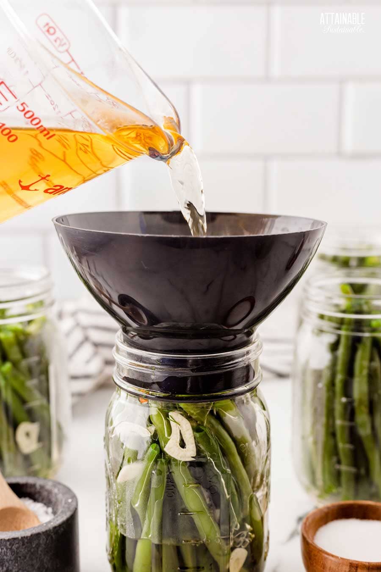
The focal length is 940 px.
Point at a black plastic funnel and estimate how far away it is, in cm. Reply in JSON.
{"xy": [188, 273], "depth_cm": 42.2}
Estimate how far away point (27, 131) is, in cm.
46.5
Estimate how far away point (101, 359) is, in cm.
75.3
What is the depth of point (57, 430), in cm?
61.1
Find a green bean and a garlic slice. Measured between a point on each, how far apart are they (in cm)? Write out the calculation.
Green bean: at (343, 412), depth ~ 55.7 cm
Garlic slice: at (175, 438), depth ~ 45.7 cm
Difference in the image plane ~ 9.8 cm
Depth difference = 55.7 - 45.7 = 10.0 cm
Distance = sqrt(difference in the image plane**2 + depth difference**2) = sqrt(9.8**2 + 10.0**2) = 14.0 cm
